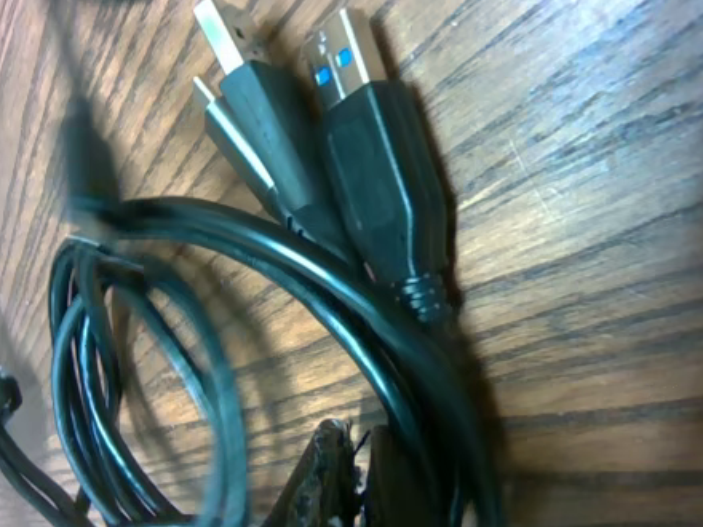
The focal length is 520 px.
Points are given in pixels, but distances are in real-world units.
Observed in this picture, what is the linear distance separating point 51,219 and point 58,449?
0.398ft

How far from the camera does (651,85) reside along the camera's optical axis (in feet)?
0.198

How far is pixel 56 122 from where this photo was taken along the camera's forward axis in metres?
0.163

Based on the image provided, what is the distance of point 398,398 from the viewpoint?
8.5 centimetres

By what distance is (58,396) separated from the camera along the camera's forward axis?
161 mm

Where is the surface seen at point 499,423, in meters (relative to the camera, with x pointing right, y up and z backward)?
(0.025, -0.027, -0.086)

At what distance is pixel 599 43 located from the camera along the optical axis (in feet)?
0.206

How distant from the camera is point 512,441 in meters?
0.085

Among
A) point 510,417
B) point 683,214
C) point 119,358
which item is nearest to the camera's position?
point 683,214

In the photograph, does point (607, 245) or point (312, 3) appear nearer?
point (607, 245)

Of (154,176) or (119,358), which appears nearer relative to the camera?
(154,176)

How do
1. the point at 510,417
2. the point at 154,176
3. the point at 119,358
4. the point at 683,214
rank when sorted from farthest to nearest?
the point at 119,358
the point at 154,176
the point at 510,417
the point at 683,214

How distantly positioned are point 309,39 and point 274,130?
0.020 metres

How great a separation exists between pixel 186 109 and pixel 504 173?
0.078 metres

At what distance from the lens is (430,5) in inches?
2.99

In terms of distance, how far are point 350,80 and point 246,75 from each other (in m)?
0.019

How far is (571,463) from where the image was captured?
79mm

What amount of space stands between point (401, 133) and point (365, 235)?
0.66 inches

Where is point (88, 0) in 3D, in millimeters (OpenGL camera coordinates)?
(-68, 68, -135)

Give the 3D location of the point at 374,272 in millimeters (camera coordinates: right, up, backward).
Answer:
(4, -1, -86)

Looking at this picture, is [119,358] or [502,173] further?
[119,358]

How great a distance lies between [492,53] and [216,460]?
127mm

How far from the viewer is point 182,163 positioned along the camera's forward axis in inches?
4.92
